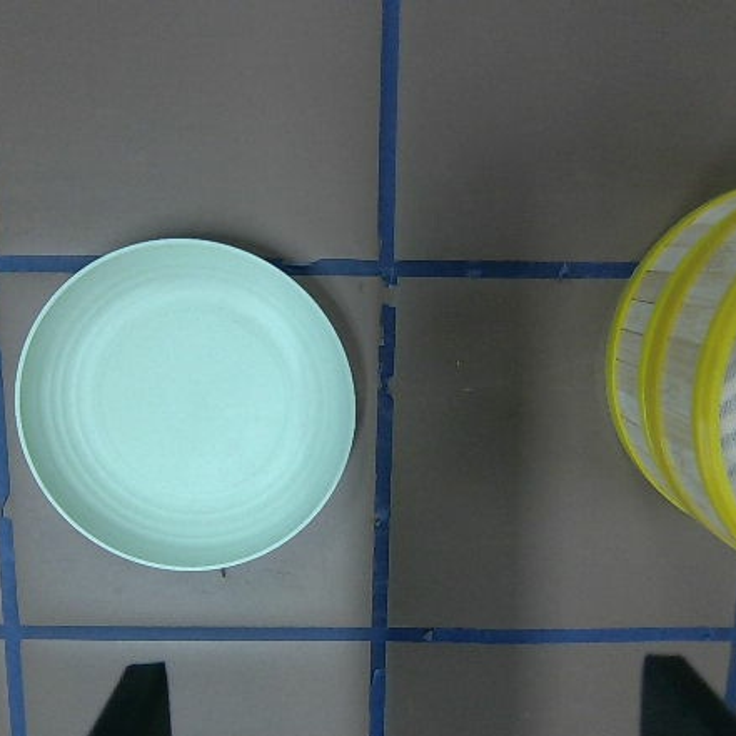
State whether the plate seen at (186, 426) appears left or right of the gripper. left
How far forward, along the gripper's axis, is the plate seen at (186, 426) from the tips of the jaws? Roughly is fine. 33 cm
